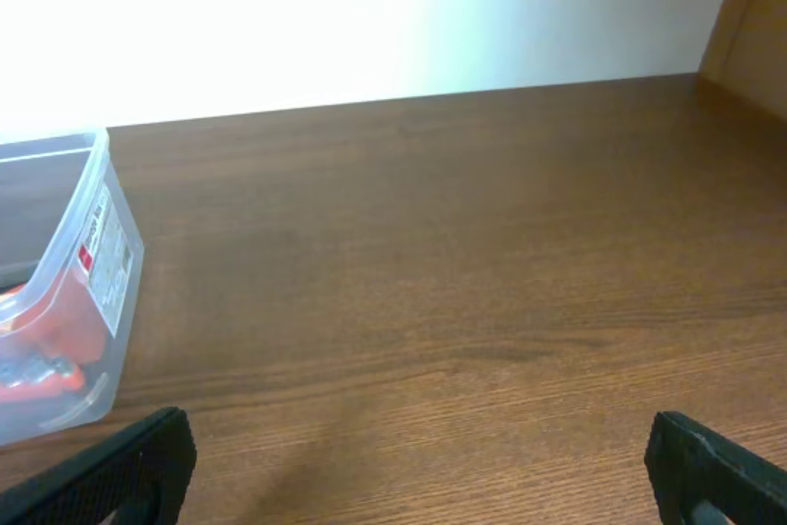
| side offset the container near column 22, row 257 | 0.298 m to the left |
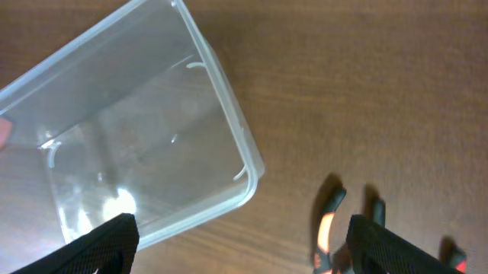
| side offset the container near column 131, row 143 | 0.142 m to the left |
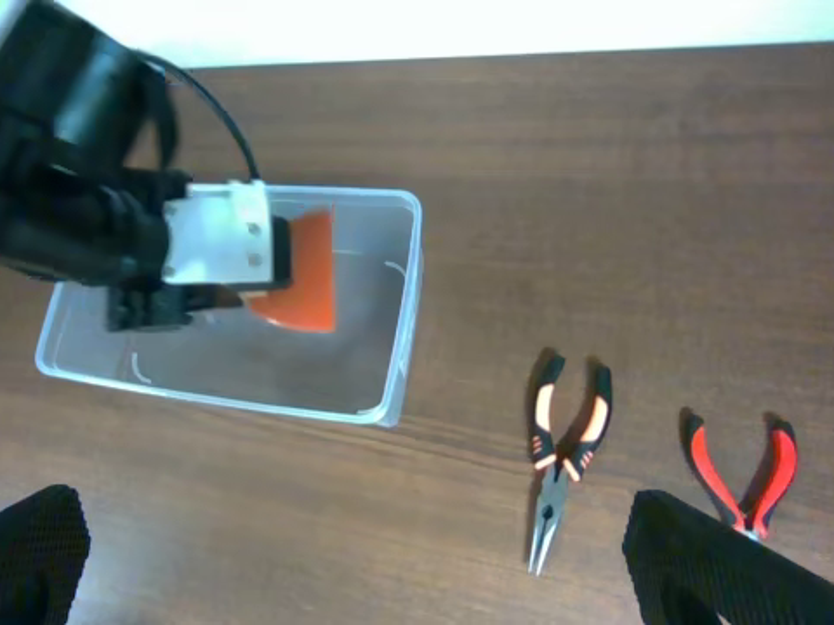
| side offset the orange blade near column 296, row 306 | 0.048 m to the left |
